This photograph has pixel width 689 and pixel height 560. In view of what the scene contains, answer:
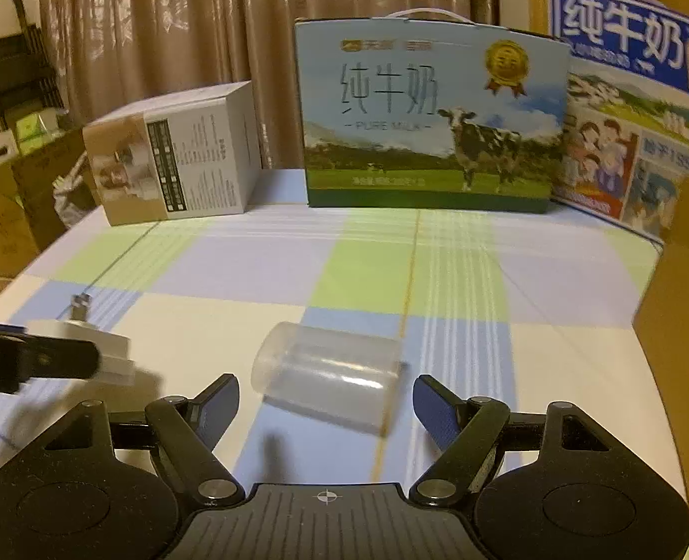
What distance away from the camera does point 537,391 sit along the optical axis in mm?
190

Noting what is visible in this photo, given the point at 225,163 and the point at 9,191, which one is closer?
the point at 225,163

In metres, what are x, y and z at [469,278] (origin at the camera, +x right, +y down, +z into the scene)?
(0.096, -0.002, 0.278)

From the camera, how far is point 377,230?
33.9 cm

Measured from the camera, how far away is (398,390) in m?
0.197

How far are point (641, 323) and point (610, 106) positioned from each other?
251 millimetres

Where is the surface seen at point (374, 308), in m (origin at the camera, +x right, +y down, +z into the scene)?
(0.021, 0.019, 0.254)

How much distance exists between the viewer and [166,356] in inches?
8.65

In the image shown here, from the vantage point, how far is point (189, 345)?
22.8 centimetres

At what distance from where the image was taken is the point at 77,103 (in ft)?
3.945

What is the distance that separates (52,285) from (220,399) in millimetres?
314

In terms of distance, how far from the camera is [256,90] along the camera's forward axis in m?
1.127

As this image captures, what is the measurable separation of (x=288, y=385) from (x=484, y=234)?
23.7 centimetres

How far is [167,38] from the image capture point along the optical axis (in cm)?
104.5

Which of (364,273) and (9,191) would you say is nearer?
(364,273)

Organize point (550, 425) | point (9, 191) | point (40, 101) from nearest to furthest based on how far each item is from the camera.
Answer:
point (550, 425) < point (9, 191) < point (40, 101)

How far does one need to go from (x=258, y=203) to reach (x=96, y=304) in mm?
205
